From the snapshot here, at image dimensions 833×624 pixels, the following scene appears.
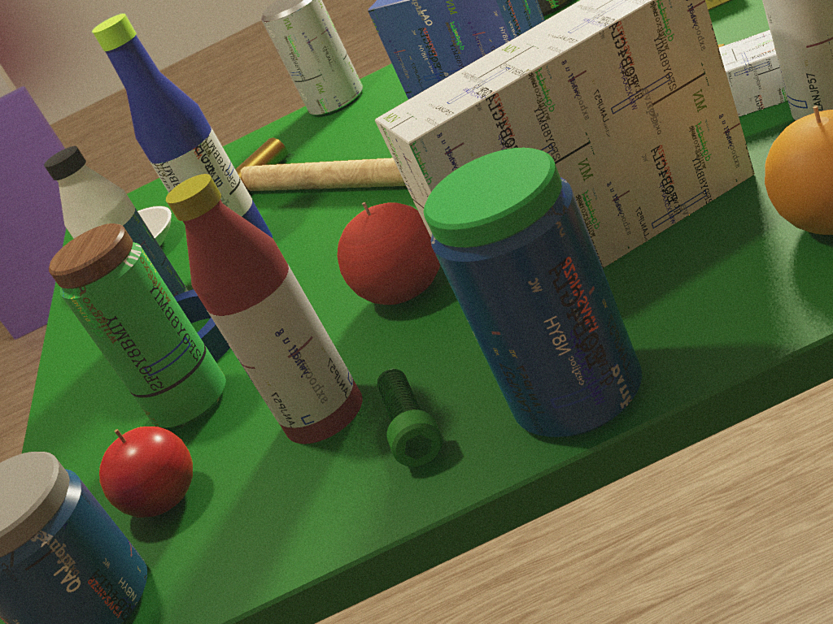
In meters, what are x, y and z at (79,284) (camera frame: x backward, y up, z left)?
(-0.739, 0.018, 0.225)

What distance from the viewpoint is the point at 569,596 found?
172.5cm

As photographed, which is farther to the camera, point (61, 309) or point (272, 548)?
point (61, 309)

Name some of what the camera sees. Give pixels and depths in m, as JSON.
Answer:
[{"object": "can", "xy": [312, 54], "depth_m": 1.163}]

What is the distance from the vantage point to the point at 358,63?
4180 mm

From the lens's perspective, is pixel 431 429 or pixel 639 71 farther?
pixel 639 71

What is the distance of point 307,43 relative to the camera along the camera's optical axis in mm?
1156

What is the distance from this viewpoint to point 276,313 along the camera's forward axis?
2.219 feet

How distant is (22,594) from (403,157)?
1.118 ft

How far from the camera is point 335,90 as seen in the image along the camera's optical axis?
3.891 ft

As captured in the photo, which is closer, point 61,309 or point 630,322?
point 630,322

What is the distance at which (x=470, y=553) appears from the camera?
1886 millimetres

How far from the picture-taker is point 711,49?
71.6 centimetres

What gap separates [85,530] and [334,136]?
24.03 inches

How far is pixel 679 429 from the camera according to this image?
61.8cm

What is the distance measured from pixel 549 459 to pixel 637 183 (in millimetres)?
215

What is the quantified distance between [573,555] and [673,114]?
1190 millimetres

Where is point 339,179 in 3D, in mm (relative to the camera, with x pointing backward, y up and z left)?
(-1013, 121, 70)
